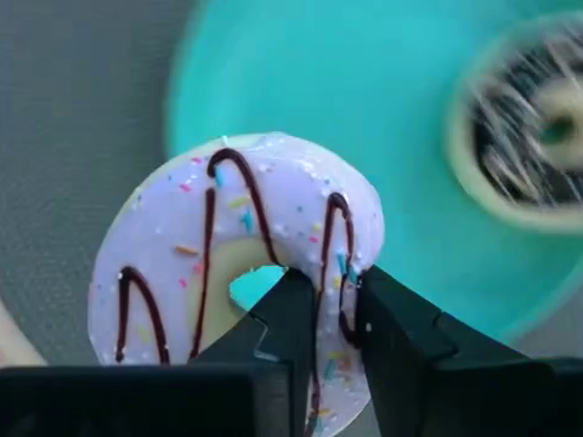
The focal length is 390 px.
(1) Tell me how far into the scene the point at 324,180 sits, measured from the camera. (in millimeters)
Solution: The camera is 95 millimeters from the point at 324,180.
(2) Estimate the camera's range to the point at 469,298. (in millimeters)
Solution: Close to 243 millimeters.
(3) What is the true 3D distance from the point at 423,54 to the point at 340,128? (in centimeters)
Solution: The distance is about 5.9 centimeters.
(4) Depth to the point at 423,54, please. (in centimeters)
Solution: Close to 20.8 centimeters.
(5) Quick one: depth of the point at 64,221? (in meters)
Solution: 0.192 meters from the camera.
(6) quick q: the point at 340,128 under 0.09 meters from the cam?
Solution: no
